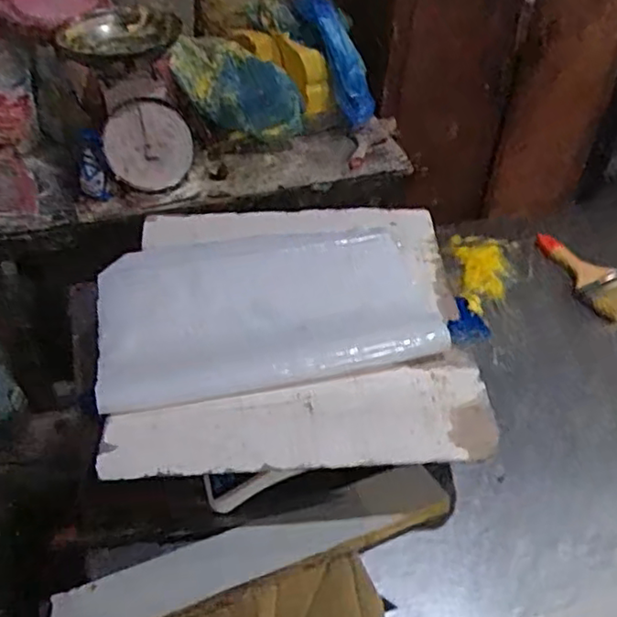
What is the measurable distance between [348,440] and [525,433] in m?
0.320

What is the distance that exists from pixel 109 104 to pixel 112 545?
938 millimetres

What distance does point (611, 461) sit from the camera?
857 mm

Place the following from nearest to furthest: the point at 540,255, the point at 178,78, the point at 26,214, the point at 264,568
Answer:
the point at 264,568 < the point at 540,255 < the point at 26,214 < the point at 178,78

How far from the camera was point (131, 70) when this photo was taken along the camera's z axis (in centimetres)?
128.9

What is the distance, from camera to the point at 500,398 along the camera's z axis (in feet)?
3.017

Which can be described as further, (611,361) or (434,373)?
(611,361)

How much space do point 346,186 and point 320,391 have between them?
2.919 ft

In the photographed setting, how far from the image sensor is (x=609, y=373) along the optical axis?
3.133ft

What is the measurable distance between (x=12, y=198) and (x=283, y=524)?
927mm

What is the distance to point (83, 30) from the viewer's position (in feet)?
4.202

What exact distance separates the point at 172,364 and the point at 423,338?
300mm

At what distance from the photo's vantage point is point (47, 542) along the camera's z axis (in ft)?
2.447

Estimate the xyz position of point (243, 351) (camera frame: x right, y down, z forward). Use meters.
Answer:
(-0.080, 0.052, 0.798)

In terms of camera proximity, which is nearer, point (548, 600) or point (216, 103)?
point (548, 600)

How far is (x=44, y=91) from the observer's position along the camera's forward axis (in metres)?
1.364

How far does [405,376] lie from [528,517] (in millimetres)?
232

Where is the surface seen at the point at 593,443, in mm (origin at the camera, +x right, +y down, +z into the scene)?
(381, 180, 878)

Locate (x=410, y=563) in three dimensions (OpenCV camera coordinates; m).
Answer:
(0.115, 0.287, 0.740)

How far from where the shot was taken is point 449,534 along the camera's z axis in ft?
2.529

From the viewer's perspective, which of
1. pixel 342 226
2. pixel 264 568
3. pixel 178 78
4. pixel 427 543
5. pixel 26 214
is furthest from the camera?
pixel 178 78

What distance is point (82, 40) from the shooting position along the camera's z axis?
128.5 centimetres

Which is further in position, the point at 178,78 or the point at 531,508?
the point at 178,78
